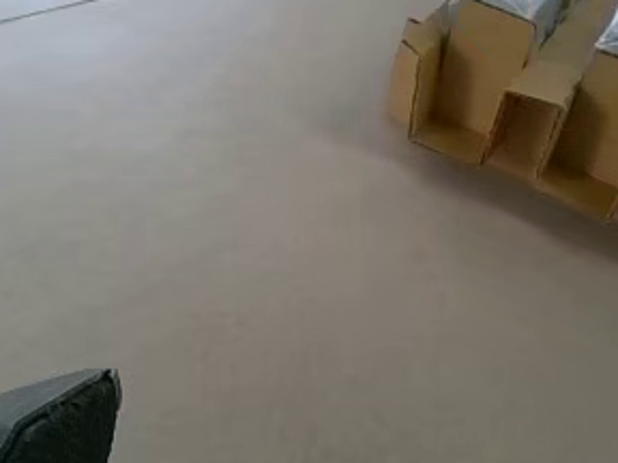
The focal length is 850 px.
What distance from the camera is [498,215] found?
9.68 inches

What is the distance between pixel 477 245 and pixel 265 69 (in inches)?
3.93

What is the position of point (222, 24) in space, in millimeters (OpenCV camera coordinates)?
(-30, -71, 307)

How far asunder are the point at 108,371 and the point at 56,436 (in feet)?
0.07

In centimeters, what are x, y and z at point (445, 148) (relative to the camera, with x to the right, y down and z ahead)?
(4.2, -2.5, 26.6)

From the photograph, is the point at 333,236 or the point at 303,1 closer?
the point at 333,236

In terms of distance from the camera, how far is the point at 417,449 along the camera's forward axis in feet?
0.57

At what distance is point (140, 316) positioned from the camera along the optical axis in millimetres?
191

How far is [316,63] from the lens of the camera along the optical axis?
29.7 cm

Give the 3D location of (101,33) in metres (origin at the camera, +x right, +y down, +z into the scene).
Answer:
(-0.068, -0.065, 0.290)

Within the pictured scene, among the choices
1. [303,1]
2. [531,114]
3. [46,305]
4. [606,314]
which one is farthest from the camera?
[303,1]

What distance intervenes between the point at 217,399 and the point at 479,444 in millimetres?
57

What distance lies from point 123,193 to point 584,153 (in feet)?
0.45

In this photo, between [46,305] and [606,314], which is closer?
[46,305]

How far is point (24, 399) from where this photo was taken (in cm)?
8.4

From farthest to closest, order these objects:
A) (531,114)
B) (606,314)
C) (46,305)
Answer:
1. (531,114)
2. (606,314)
3. (46,305)

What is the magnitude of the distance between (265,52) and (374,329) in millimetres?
131

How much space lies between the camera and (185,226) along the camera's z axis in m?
0.22

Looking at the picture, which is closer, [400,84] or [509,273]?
[509,273]

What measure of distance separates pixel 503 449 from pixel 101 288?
9.7 centimetres

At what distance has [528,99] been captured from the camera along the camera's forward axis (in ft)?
0.84

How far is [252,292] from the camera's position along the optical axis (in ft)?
0.67

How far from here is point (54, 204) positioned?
0.22 metres
